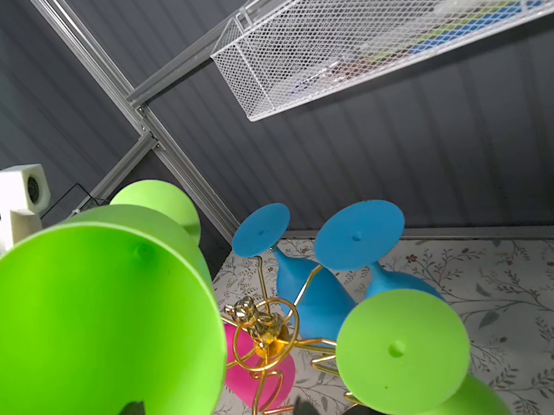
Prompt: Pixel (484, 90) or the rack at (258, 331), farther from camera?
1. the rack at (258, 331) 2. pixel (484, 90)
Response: 2. pixel (484, 90)

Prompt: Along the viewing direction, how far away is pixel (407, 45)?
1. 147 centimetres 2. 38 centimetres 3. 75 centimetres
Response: 2. 38 centimetres

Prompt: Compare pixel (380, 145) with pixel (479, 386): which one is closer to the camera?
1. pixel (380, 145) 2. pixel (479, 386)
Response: 2. pixel (479, 386)

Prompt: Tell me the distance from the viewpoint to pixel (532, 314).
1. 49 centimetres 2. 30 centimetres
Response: 1. 49 centimetres

